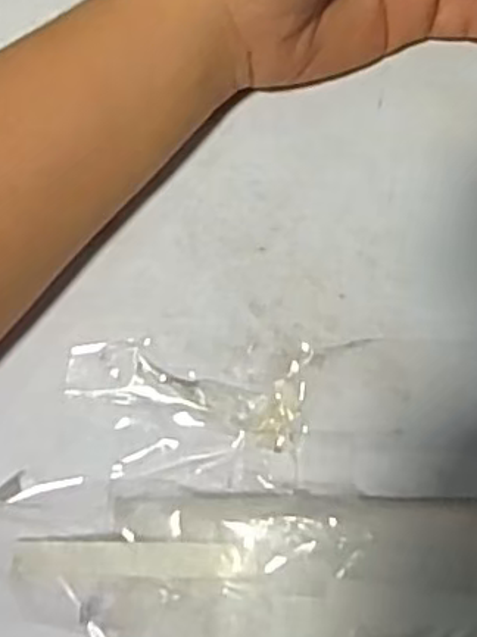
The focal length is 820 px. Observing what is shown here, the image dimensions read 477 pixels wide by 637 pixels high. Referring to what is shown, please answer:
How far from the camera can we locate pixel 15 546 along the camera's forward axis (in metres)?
0.334

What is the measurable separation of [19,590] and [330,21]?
0.243 metres

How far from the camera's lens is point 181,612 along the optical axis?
0.321 metres

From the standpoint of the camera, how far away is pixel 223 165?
33.0 cm

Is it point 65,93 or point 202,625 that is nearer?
point 65,93

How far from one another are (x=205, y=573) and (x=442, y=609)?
8.8 cm

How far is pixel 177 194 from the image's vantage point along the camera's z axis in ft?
1.077

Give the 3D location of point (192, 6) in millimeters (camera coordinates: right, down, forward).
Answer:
(-16, -106, 271)

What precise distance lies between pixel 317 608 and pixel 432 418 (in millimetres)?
85

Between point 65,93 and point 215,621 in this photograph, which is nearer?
point 65,93

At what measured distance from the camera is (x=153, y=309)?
331 mm

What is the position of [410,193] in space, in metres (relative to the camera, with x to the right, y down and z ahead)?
(0.071, -0.052, 0.332)

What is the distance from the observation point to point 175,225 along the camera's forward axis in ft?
1.080

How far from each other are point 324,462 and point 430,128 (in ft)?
0.469

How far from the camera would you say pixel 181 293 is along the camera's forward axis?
33.1cm

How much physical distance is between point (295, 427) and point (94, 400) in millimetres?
79

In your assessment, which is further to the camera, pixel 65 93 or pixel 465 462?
pixel 465 462

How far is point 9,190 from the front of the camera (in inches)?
10.55

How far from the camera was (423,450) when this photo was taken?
13.39 inches

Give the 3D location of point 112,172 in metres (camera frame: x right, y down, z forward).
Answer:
(-0.043, -0.052, 0.288)

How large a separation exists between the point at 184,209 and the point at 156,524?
121mm
